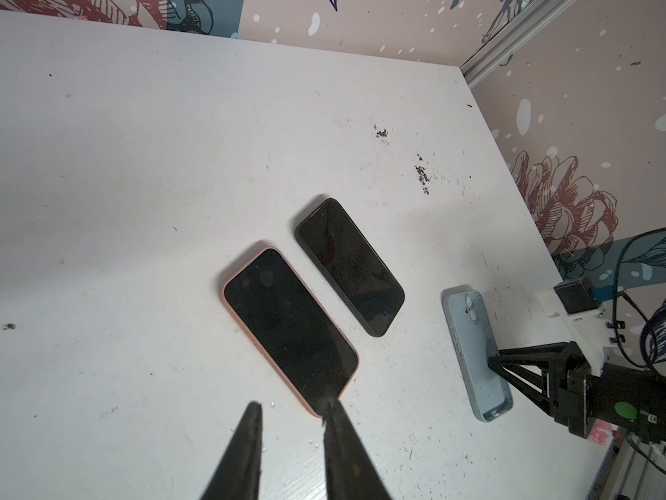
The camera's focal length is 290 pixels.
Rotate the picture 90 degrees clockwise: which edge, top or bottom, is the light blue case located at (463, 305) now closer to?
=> Bottom
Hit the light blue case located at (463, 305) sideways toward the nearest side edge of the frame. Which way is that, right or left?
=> Right
